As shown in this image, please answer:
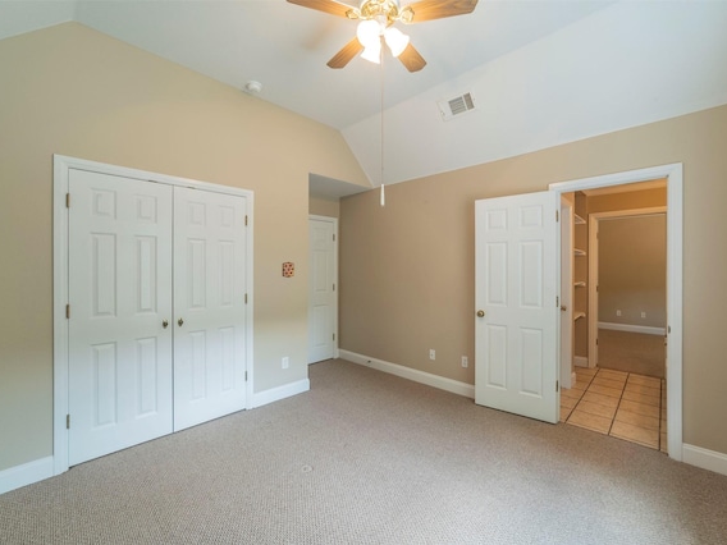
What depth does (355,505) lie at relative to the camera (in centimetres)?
186

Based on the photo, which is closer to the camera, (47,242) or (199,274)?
(47,242)

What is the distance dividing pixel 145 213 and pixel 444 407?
324cm

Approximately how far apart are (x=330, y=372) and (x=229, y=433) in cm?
169

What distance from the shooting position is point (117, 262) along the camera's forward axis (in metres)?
2.45

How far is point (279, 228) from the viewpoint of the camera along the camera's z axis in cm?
338

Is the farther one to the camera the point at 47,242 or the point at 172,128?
the point at 172,128

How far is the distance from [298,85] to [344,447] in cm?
319

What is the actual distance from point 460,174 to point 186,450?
3668 mm

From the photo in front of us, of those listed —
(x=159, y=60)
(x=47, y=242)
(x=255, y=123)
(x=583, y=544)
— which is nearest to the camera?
(x=583, y=544)

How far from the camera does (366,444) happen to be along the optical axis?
253 cm

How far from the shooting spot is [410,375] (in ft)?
13.1

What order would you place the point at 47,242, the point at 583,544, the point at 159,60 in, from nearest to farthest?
the point at 583,544 → the point at 47,242 → the point at 159,60

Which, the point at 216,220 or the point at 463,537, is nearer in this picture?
the point at 463,537

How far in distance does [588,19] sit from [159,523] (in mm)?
4034

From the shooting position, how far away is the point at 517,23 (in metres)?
2.10

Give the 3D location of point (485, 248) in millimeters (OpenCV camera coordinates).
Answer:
(1246, -240, 3132)

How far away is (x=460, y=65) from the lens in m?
2.56

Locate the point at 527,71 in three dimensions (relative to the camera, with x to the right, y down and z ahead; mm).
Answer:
(1305, -1593, 2430)

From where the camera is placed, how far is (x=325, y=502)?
190cm

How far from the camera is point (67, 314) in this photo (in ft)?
7.37

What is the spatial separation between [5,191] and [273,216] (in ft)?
5.99

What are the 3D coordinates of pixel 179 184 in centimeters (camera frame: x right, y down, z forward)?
(-156, -75, 273)
